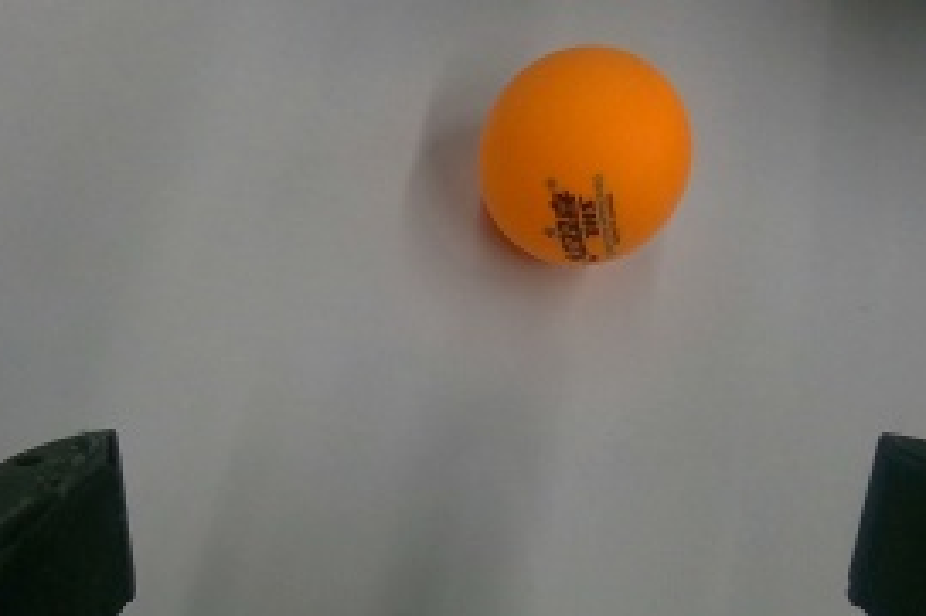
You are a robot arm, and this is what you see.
Q1. Could you tell me whether the orange ball located at x=587, y=131 would fit into a gap 80 mm wide?
[A] Yes [B] No
A1. A

